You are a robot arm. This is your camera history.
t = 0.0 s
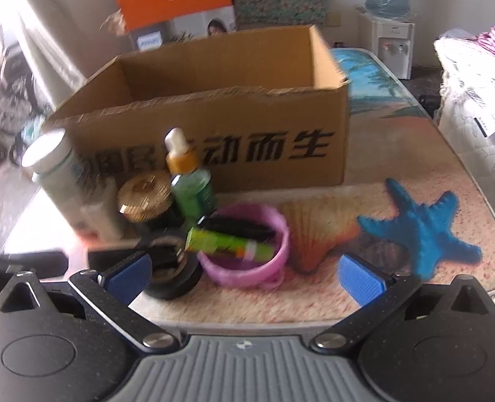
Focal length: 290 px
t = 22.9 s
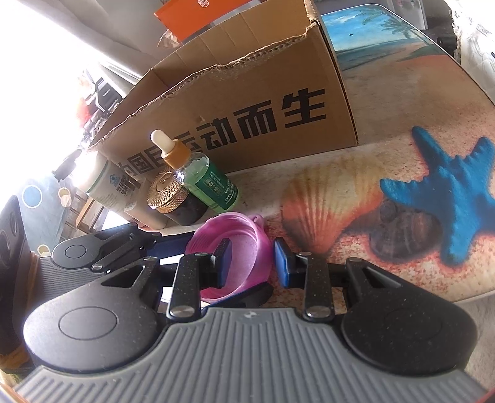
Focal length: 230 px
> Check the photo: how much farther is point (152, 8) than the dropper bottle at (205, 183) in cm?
Approximately 99.2 centimeters.
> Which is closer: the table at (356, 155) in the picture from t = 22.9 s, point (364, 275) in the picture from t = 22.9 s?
Point (364, 275) in the picture from t = 22.9 s, I think.
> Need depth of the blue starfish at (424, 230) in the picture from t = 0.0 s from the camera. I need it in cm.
The blue starfish at (424, 230) in the picture from t = 0.0 s sits about 24.5 centimeters away.
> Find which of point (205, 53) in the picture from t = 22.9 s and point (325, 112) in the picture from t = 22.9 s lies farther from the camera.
The farther one is point (205, 53) in the picture from t = 22.9 s.
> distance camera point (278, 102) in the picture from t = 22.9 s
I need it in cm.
It's 16.0 centimeters away.
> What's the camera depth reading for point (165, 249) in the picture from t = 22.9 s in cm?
Close to 17.6 centimeters.
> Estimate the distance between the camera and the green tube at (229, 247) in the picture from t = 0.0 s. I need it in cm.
Somewhere near 23.1 centimeters.
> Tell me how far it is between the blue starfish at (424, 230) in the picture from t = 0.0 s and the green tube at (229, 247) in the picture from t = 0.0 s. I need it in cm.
Looks like 18.5 centimeters.
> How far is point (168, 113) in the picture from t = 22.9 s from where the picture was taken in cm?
About 18.3 centimeters.
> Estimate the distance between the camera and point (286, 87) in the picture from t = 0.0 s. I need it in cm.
Approximately 42.7 centimeters.
